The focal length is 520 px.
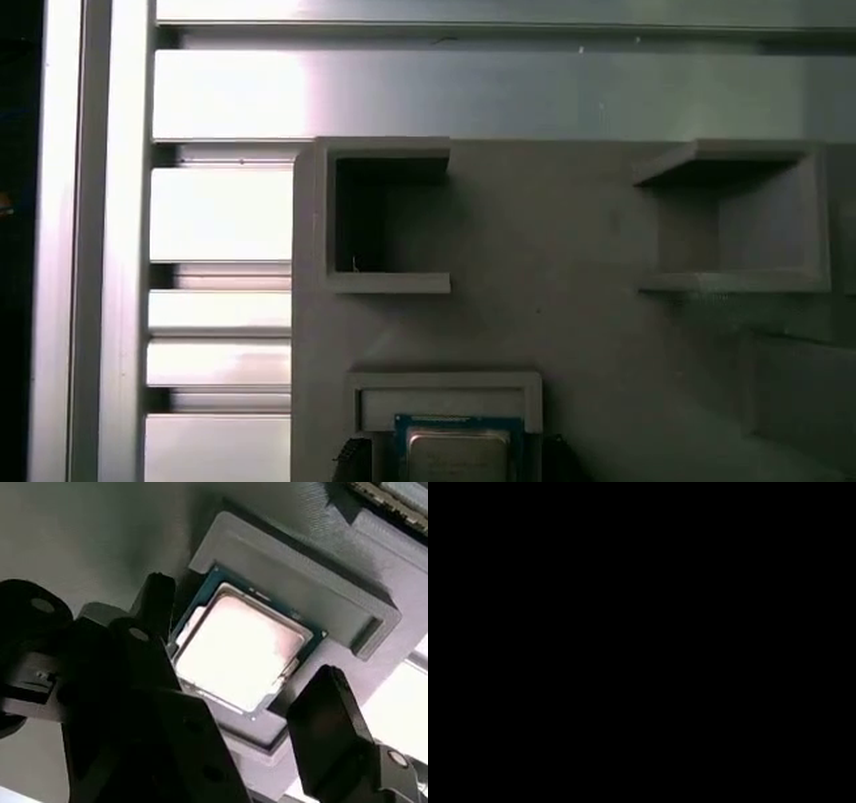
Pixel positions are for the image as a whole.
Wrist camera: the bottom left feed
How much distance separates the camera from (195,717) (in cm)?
9.0

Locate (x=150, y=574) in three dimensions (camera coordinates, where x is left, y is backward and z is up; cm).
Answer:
(1.7, -14.1, 1.8)

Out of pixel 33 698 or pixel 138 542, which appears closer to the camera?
pixel 33 698

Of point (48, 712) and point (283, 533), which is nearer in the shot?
point (48, 712)

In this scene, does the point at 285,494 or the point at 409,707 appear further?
the point at 409,707

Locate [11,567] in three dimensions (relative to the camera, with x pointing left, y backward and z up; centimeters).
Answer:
(5.9, -15.0, 2.2)

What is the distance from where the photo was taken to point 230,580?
141 mm

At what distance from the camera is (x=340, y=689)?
146 mm

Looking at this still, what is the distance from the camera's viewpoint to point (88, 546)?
147 mm

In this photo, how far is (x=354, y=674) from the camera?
0.544 feet

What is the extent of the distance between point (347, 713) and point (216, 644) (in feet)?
0.132

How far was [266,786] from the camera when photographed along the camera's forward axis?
0.623ft

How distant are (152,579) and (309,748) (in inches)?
2.53

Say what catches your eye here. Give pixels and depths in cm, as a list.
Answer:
- grey plastic tray (47,498): 14.1 cm
- cpu (238,647): 14.7 cm

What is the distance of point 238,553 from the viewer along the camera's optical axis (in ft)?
0.448

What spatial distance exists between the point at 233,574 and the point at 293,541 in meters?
0.019

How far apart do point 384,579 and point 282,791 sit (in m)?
0.088

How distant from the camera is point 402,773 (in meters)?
0.114
